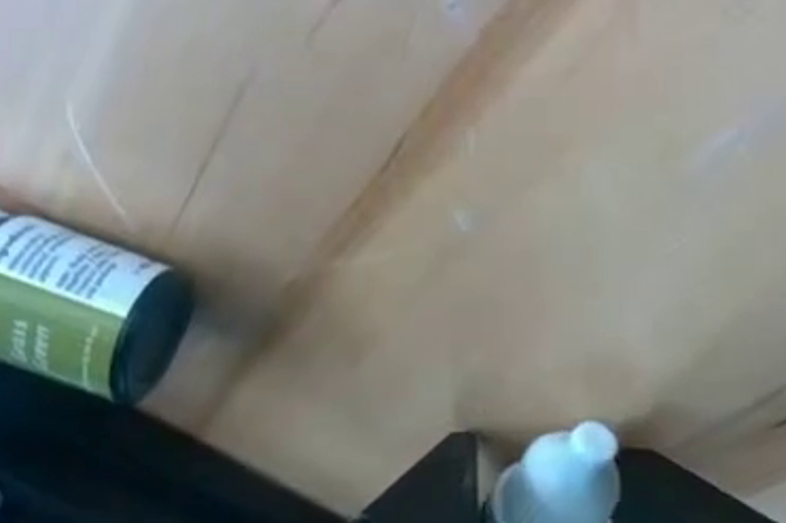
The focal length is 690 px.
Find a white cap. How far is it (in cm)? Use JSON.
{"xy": [556, 492], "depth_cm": 9.7}
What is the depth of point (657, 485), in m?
0.086
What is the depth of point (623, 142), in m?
0.072
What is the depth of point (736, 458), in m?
0.100
